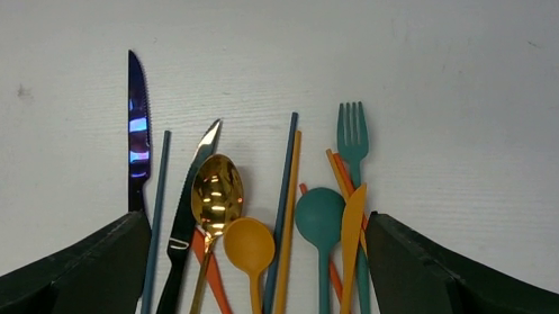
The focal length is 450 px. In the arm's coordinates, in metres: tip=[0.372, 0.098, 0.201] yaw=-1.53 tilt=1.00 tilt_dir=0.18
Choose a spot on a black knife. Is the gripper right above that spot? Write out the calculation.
Black knife: pixel (182, 230)
Going straight down, the gripper lands at: (314, 220)
Offset right in the image ~ -0.108 m
Offset up in the image ~ -0.007 m
Image right, in the arm's axes = (cos(yaw), sin(yaw)) = (cos(-1.53), sin(-1.53)) = (0.041, -0.999)
Image up, in the arm's axes = (-sin(yaw), cos(yaw)) = (0.999, 0.041)
Move = offset right * image right + offset up * image up = -0.108 * (0.041, -0.999) + (-0.007) * (0.999, 0.041) = (-0.011, 0.108) m
New position = tip + move = (0.372, 0.098) + (-0.011, 0.108) = (0.361, 0.206) m
Length of the move = sqrt((-0.011)**2 + 0.108**2) = 0.109 m
Lined up (within 0.02 m)? 0.109 >= 0.02, so no
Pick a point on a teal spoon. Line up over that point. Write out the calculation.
Teal spoon: pixel (319, 207)
Going straight down, the gripper lands at: (314, 220)
Offset right in the image ~ 0.003 m
Offset up in the image ~ 0.010 m
Image right, in the arm's axes = (cos(yaw), sin(yaw)) = (cos(-1.53), sin(-1.53)) = (0.041, -0.999)
Image up, in the arm's axes = (-sin(yaw), cos(yaw)) = (0.999, 0.041)
Move = offset right * image right + offset up * image up = 0.003 * (0.041, -0.999) + 0.010 * (0.999, 0.041) = (0.010, -0.003) m
New position = tip + move = (0.372, 0.098) + (0.010, -0.003) = (0.382, 0.095) m
Length of the move = sqrt(0.010**2 + (-0.003)**2) = 0.010 m
Lined up to begin with (within 0.02 m)? 0.010 < 0.02, so yes
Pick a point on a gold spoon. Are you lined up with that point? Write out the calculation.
Gold spoon: pixel (217, 190)
Going straight down, the gripper lands at: (314, 220)
Offset right in the image ~ -0.070 m
Offset up in the image ~ 0.023 m
Image right, in the arm's axes = (cos(yaw), sin(yaw)) = (cos(-1.53), sin(-1.53)) = (0.041, -0.999)
Image up, in the arm's axes = (-sin(yaw), cos(yaw)) = (0.999, 0.041)
Move = offset right * image right + offset up * image up = -0.070 * (0.041, -0.999) + 0.023 * (0.999, 0.041) = (0.020, 0.071) m
New position = tip + move = (0.372, 0.098) + (0.020, 0.071) = (0.392, 0.169) m
Length of the move = sqrt(0.020**2 + 0.071**2) = 0.074 m
Lined up (within 0.02 m)? 0.074 >= 0.02, so no
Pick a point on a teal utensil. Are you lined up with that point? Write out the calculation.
Teal utensil: pixel (352, 131)
Going straight down, the gripper lands at: (314, 220)
Offset right in the image ~ 0.030 m
Offset up in the image ~ 0.067 m
Image right, in the arm's axes = (cos(yaw), sin(yaw)) = (cos(-1.53), sin(-1.53)) = (0.041, -0.999)
Image up, in the arm's axes = (-sin(yaw), cos(yaw)) = (0.999, 0.041)
Move = offset right * image right + offset up * image up = 0.030 * (0.041, -0.999) + 0.067 * (0.999, 0.041) = (0.068, -0.027) m
New position = tip + move = (0.372, 0.098) + (0.068, -0.027) = (0.440, 0.071) m
Length of the move = sqrt(0.068**2 + (-0.027)**2) = 0.073 m
Lined up (within 0.02 m)? 0.073 >= 0.02, so no
